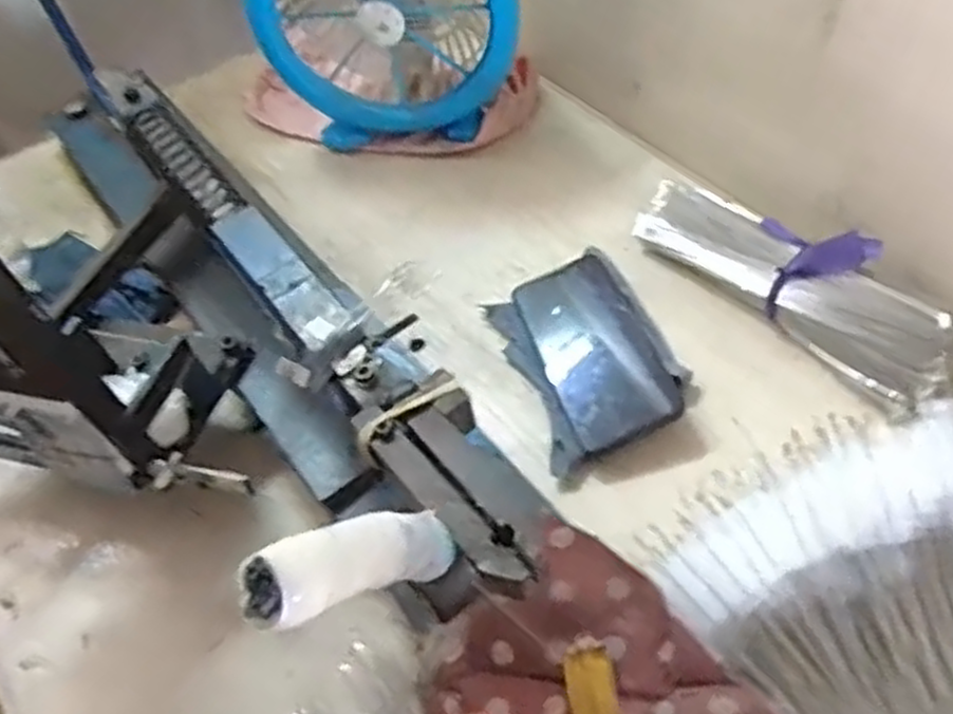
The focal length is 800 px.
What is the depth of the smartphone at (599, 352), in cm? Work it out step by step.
Edge pixels: (559, 268), (646, 434)
Real size across the view ≈ 13.7 cm
Size in the image = √((646 - 559)² + (434 - 268)²) = 187 px
Distance from the camera = focal length · real size / size in the image = 800 · 13.7 / 187 = 58.6 cm
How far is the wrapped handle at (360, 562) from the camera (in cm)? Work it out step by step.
Edge pixels: (239, 599), (448, 529)
Real size across the view ≈ 7.8 cm
Size in the image = √((448 - 239)² + (599 - 529)²) = 220 px
Distance from the camera = focal length · real size / size in the image = 800 · 7.8 / 220 = 28.4 cm
